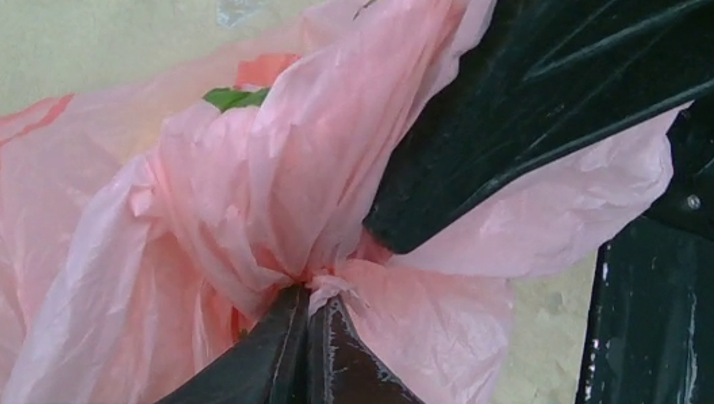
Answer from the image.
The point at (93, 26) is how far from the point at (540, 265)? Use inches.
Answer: ~9.8 inches
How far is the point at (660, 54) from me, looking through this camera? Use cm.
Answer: ~10.8 centimeters
